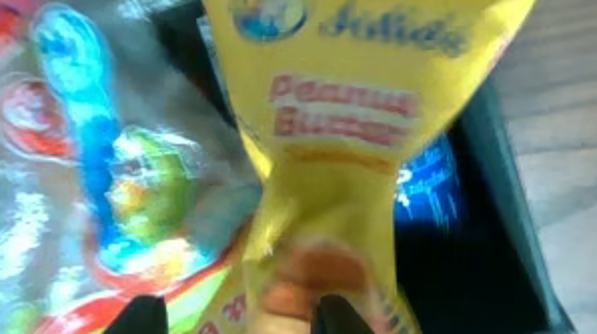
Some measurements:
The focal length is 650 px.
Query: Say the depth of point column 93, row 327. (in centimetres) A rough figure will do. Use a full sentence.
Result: From the viewpoint of this photo, point column 93, row 327 is 16 centimetres away.
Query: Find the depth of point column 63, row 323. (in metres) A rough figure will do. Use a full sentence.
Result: Measured from the camera, point column 63, row 323 is 0.16 metres away.
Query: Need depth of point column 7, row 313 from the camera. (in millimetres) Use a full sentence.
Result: The camera is separated from point column 7, row 313 by 157 millimetres.
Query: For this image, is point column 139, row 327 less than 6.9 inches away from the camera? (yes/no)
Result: yes
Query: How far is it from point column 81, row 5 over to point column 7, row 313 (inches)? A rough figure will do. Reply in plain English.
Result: Straight-line distance, point column 81, row 5 to point column 7, row 313: 3 inches.
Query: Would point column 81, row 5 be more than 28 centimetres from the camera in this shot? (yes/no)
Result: no
